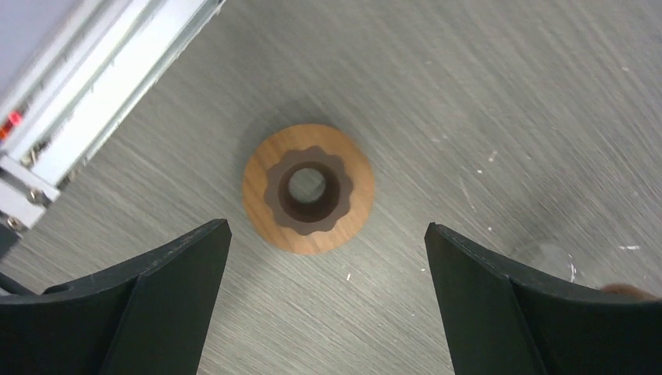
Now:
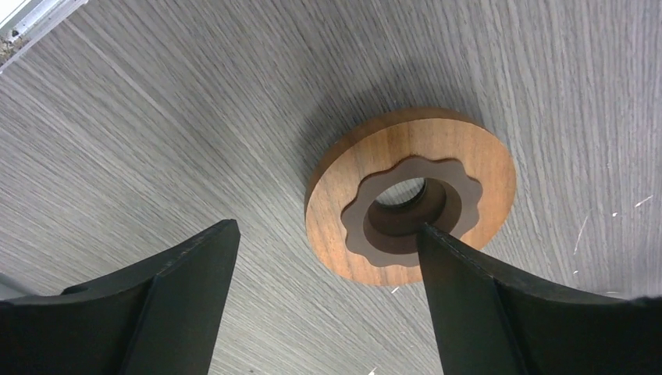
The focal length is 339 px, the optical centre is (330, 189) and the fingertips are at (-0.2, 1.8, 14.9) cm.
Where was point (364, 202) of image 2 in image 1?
[273, 186]
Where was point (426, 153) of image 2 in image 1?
[298, 147]
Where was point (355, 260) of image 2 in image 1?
[287, 233]
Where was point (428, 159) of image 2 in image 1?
[301, 150]
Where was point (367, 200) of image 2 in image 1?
[275, 184]
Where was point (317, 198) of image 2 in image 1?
[245, 189]
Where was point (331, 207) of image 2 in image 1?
[256, 194]
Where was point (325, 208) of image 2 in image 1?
[252, 195]
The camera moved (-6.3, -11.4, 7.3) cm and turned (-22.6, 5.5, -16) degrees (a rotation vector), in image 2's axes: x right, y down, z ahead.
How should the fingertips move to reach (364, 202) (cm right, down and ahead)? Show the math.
Match in image 1: (273, 186)
Lens distortion: small
With the camera's turn undone = (273, 186) rotated by (22.6, -5.5, 16) degrees = (255, 21)
Shift in y = 21 − 202 = -181 px
Pixels from centre = 21 − 189 = -168 px
Depth = (focal length × move down − pixels from centre × move ahead) ÷ shift = (339 × (-11.4) − (-168) × 7.3) ÷ (-181) = (-3864.6 − (-1226.4)) ÷ (-181) = -2638.2 ÷ (-181) = 14.6 cm
Right of the camera = (x − centre x) × depth ÷ focal length = (364 − 330) × 14.6 ÷ 339 = 1.5 cm
Down from the camera = (y − centre y) × depth ÷ focal length = (202 − 189) × 14.6 ÷ 339 = 0.6 cm
Offset = (right, down, depth) − fingertips = (1.5, 0.6, 14.6) − (-0.2, 1.8, 14.9) = (1.7, -1.2, -0.3) cm
Between the fingers? maybe
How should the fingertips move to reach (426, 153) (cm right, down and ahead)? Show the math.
Match in image 1: (298, 147)
Lens distortion: small
With the camera's turn undone = (298, 147) rotated by (22.6, -5.5, 16) degrees = (293, -18)
Shift in y = -18 − 153 = -171 px
Pixels from centre = -18 − 189 = -207 px
Depth = (focal length × move down − pixels from centre × move ahead) ÷ shift = (339 × (-11.4) − (-207) × 7.3) ÷ (-171) = (-3864.6 − (-1511.1)) ÷ (-171) = -2353.5 ÷ (-171) = 13.8 cm
Right of the camera = (x − centre x) × depth ÷ focal length = (426 − 330) × 13.8 ÷ 339 = 3.9 cm
Down from the camera = (y − centre y) × depth ÷ focal length = (153 − 189) × 13.8 ÷ 339 = -1.5 cm
Offset = (right, down, depth) − fingertips = (3.9, -1.5, 13.8) − (-0.2, 1.8, 14.9) = (4.1, -3.3, -1.1) cm
Between the fingers? no
